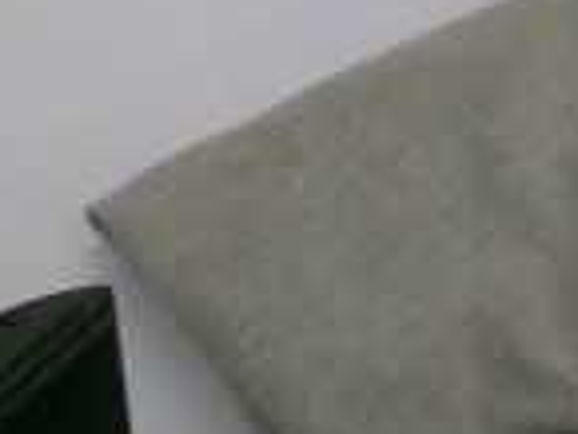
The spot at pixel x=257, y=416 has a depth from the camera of 20 cm.
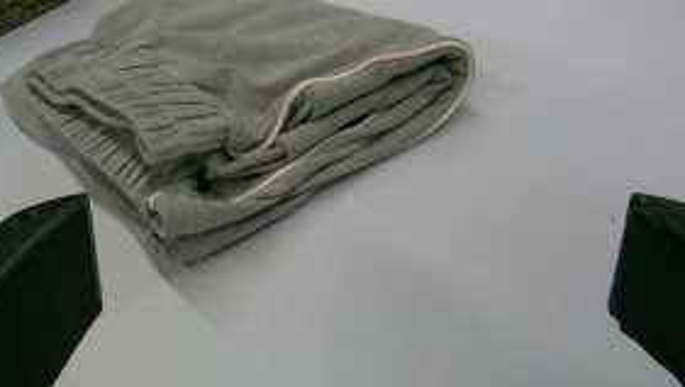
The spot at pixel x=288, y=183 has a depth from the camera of 25 cm.
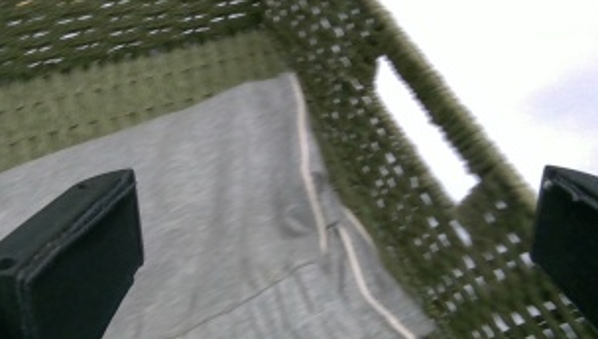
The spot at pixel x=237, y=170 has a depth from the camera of 24 cm.
